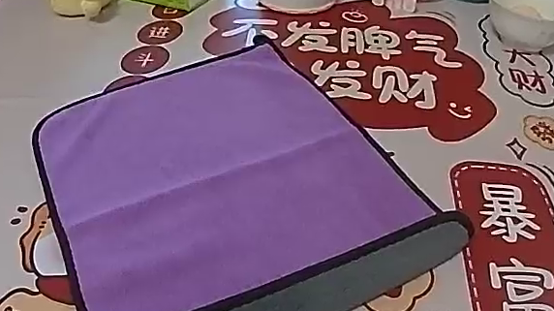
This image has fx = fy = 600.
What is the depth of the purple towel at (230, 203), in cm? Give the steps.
Actual span ≈ 29.2 cm
Endpoints: (66, 263), (381, 150)
Span in pixels = √((381 − 66)² + (263 − 150)²) = 335 px
Distance = focal length × actual span ÷ span in pixels = 600 × 29.2 ÷ 335 = 52.3 cm
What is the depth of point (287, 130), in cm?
56.1
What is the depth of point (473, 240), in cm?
46.3
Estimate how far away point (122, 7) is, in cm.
77.8
